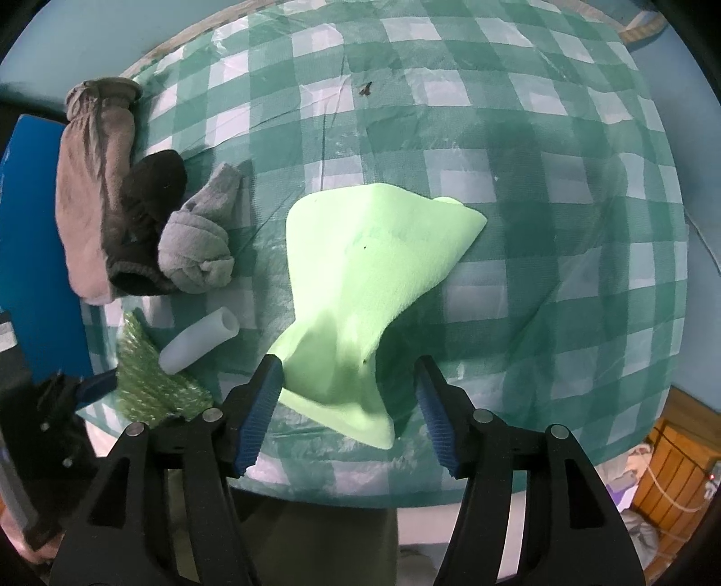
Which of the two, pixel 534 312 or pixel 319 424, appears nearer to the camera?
pixel 534 312

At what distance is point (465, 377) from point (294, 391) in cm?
9.0

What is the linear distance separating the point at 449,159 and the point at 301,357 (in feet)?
0.414

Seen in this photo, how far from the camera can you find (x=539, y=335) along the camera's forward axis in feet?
0.414

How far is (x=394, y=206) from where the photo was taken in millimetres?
127

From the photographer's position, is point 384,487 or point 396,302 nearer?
point 396,302

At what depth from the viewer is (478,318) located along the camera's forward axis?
133 millimetres

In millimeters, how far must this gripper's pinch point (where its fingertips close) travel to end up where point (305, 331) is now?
28

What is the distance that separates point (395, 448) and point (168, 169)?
0.215 m

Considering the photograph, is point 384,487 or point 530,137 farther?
point 384,487

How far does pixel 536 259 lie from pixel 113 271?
0.794ft

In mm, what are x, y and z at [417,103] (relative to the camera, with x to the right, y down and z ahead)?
(38, -105, 127)

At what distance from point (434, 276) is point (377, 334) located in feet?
0.122

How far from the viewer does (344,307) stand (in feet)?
0.427

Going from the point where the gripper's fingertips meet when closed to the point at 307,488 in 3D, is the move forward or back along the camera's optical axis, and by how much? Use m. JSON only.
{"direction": "forward", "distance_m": 0.031}

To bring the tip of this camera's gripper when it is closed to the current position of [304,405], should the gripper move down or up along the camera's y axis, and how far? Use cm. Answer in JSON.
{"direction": "down", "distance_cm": 2.4}

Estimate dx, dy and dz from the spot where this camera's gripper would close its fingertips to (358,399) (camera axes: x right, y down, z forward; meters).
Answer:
(0.004, 0.016, 0.000)

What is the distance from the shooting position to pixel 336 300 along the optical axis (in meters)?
0.132

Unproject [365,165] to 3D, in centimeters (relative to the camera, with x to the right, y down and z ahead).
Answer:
(0.9, -6.6, 13.5)

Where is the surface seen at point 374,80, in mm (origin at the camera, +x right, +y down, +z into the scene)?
(15, -124, 129)

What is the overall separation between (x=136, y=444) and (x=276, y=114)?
0.176m

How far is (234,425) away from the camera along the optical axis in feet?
0.230

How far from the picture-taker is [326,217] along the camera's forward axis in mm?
137

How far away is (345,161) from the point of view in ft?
0.449

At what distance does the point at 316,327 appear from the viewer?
0.134 m
